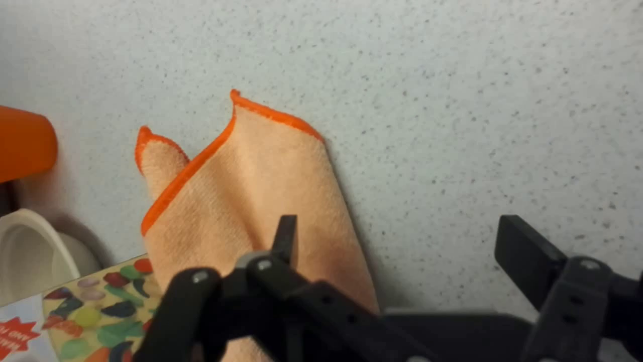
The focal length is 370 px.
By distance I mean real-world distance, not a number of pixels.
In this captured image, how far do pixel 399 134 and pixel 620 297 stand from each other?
109 mm

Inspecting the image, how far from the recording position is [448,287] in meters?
0.185

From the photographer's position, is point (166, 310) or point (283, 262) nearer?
point (166, 310)

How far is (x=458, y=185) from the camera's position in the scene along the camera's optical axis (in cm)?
17.7

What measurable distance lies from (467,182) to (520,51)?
61mm

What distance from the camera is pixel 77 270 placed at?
0.897ft

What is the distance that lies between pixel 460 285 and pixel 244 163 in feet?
0.428

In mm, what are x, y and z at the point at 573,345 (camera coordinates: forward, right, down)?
(75, 51, 33)

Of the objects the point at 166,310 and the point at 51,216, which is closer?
the point at 166,310

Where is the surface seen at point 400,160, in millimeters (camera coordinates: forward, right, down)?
(188, 39, -11)

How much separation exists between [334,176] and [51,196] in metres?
0.299

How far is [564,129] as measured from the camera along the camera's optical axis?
6.06 inches

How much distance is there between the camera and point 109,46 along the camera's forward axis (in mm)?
278

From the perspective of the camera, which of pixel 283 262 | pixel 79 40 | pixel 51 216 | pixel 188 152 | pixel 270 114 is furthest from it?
pixel 51 216

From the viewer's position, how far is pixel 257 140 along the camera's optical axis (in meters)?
0.205

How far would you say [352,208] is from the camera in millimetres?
204

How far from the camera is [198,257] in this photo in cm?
18.7

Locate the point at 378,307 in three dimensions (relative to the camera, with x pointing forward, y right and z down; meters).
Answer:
(0.190, 0.028, 0.064)

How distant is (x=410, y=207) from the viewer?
0.619 ft

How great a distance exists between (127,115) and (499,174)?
0.258m

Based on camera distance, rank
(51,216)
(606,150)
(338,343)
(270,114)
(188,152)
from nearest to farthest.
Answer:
(338,343) → (606,150) → (270,114) → (188,152) → (51,216)

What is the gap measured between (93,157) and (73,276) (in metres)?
0.097
